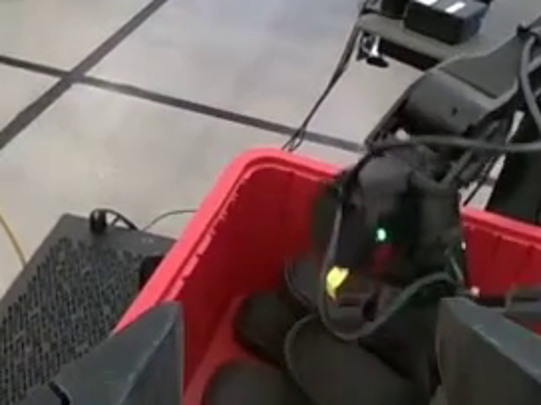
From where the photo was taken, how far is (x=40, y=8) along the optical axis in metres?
3.518

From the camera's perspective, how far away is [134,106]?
2829 mm

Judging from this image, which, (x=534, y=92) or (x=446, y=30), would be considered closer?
(x=534, y=92)

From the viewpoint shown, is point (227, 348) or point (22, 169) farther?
point (22, 169)

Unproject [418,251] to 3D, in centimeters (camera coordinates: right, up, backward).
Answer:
(11.2, -3.7, -49.3)

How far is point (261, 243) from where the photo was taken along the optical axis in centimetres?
71.9

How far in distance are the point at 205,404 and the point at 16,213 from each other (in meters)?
1.813

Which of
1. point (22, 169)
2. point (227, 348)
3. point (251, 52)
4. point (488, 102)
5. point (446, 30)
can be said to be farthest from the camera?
point (251, 52)

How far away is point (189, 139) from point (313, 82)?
32.98 inches

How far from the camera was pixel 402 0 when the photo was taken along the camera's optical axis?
1.260 m

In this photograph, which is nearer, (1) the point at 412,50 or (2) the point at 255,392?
(2) the point at 255,392

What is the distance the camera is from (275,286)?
0.738 metres

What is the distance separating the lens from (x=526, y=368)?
0.260 feet

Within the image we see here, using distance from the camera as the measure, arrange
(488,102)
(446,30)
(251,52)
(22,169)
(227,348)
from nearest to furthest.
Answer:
1. (488,102)
2. (227,348)
3. (446,30)
4. (22,169)
5. (251,52)

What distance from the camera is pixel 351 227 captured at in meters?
0.475

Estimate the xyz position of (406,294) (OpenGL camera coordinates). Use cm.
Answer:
(10.1, -6.9, -48.1)

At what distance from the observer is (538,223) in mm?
750

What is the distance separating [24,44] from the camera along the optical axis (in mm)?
3159

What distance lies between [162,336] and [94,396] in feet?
0.062

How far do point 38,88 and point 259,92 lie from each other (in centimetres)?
100.6

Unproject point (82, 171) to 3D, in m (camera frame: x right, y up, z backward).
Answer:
(-0.713, 0.116, -2.418)

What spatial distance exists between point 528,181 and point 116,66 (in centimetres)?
266.8

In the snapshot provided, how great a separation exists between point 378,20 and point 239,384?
35.00 inches
